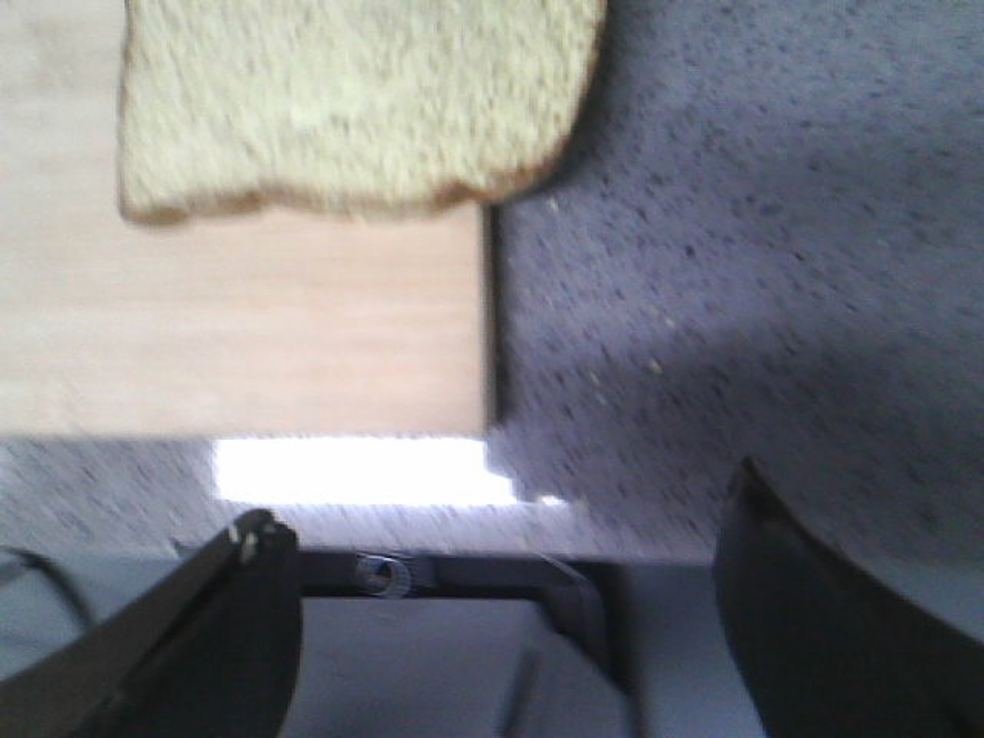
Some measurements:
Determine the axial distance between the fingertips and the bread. I'd say 4.9 inches.
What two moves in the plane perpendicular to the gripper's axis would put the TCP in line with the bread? Approximately 1.4 inches to the left and 2.4 inches up.
